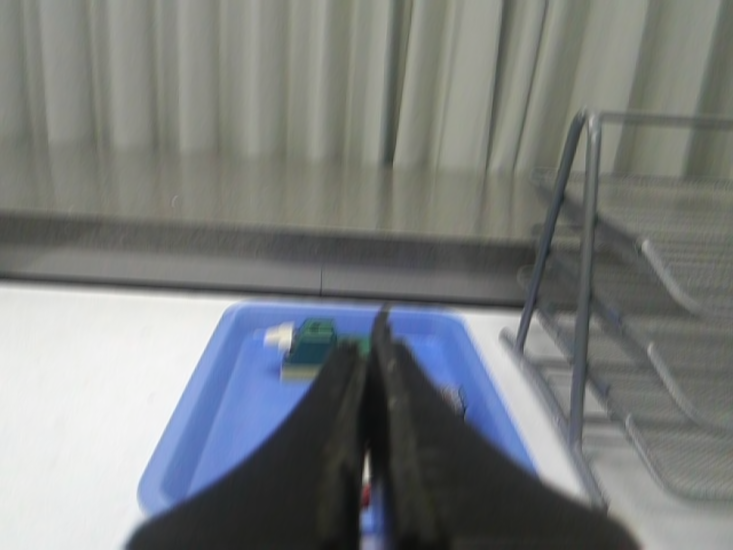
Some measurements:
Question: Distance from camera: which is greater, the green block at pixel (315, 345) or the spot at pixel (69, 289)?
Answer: the spot at pixel (69, 289)

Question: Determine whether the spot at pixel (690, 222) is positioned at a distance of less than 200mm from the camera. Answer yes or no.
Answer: no

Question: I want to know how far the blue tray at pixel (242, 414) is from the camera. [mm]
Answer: ~481mm

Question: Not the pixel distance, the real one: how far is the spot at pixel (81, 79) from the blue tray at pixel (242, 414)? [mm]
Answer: ~1066mm

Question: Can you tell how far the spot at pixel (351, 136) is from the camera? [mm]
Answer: ~1288mm

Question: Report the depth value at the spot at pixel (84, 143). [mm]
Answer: ~1277mm

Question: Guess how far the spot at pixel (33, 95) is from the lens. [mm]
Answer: ~1245mm

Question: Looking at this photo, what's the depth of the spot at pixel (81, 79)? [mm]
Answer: ~1253mm

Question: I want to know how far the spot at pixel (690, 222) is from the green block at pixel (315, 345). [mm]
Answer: ~415mm

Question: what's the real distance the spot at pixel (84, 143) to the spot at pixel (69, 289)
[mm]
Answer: ~676mm

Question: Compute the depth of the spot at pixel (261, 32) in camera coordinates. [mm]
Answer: ~1193mm

